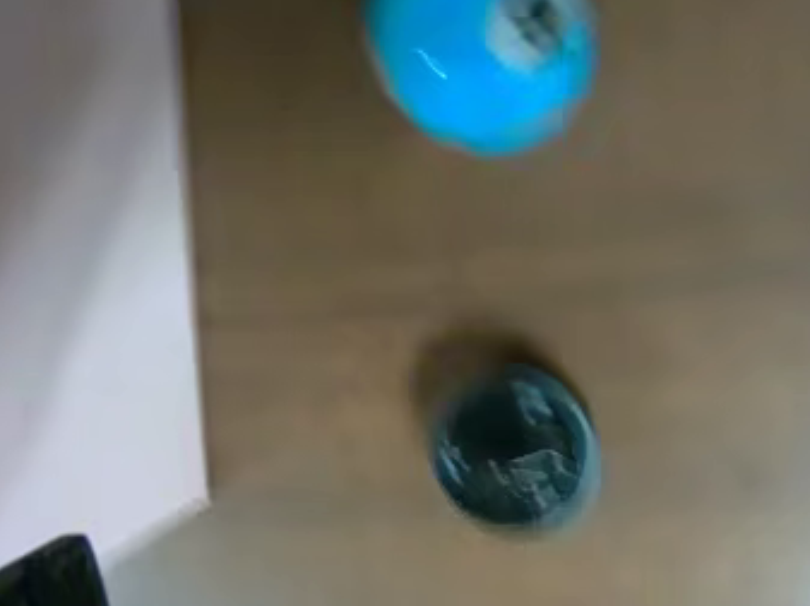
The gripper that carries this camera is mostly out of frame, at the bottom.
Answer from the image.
Current distance from fingertips to the blue ball at <477, 10>? Roughly is fine. I estimate 14 centimeters.
